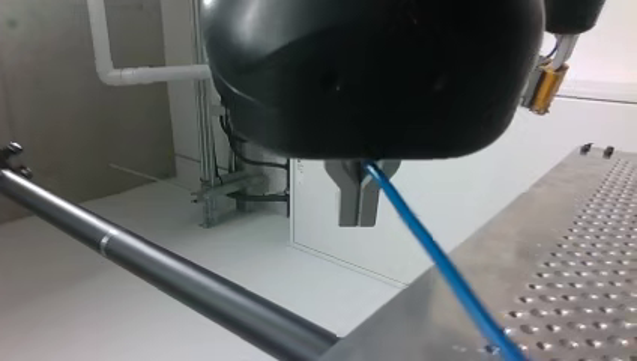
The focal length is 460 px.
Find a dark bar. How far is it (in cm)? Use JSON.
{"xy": [263, 324], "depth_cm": 29.3}
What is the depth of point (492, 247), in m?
0.35
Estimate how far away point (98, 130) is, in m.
2.23
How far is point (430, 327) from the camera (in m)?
0.25
